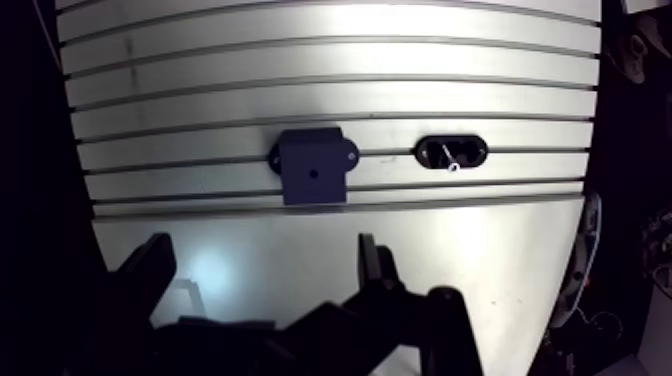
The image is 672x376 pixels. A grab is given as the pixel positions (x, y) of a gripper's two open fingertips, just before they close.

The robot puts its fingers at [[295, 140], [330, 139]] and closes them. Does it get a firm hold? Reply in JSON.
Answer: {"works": false, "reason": "too_narrow"}

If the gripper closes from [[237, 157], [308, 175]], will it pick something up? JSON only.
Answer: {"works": false, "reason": "finger_hits_object"}

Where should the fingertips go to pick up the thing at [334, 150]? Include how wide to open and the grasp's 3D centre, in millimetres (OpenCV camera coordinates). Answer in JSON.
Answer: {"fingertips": [[277, 167], [350, 162]], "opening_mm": 90, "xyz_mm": [-22, -41, 467]}

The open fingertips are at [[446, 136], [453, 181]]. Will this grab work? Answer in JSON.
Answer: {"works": true}

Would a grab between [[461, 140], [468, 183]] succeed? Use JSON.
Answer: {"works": false, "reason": "slips"}

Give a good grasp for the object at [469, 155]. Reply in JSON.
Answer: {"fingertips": [[465, 180], [467, 121]]}

